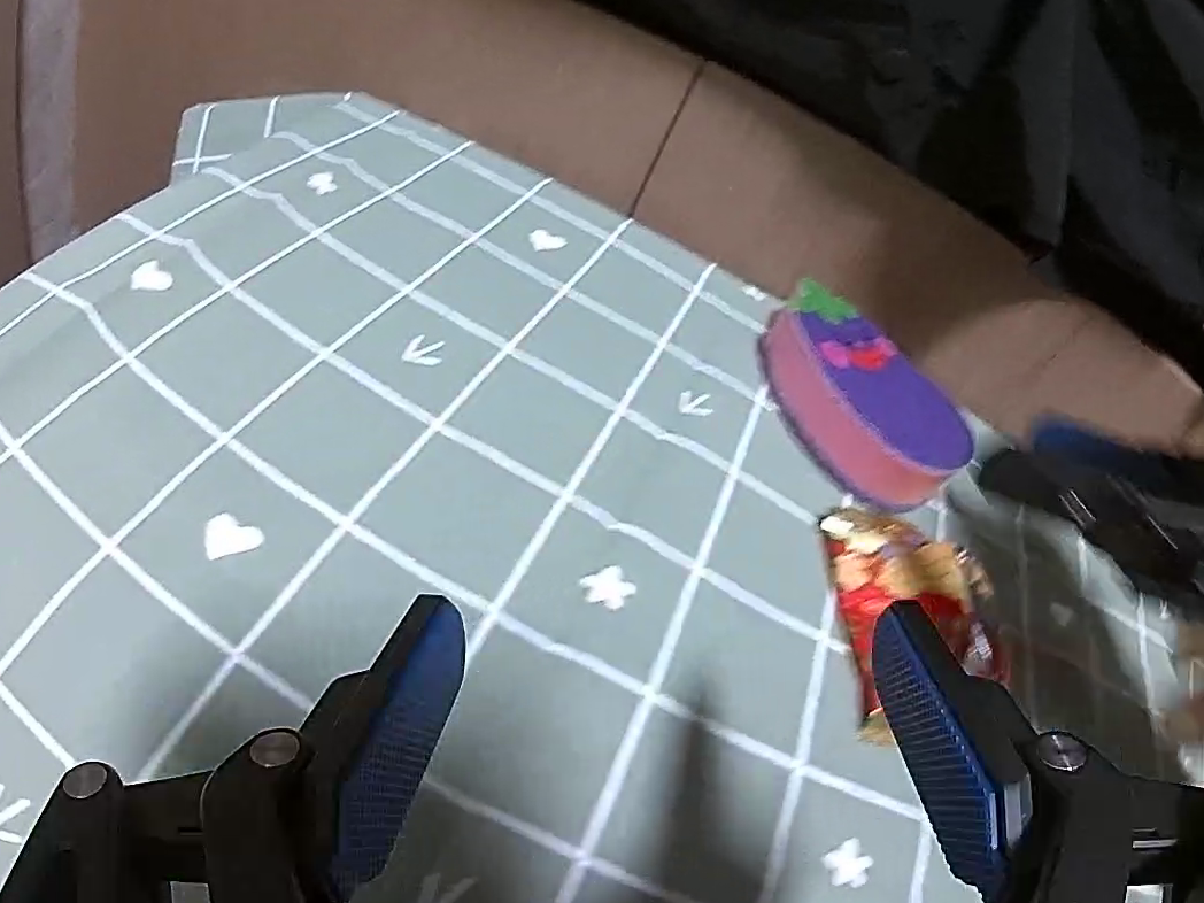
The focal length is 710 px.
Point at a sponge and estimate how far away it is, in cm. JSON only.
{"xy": [859, 413], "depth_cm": 26.0}
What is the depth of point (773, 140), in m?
0.315
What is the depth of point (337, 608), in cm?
15.7
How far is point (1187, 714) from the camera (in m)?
0.265
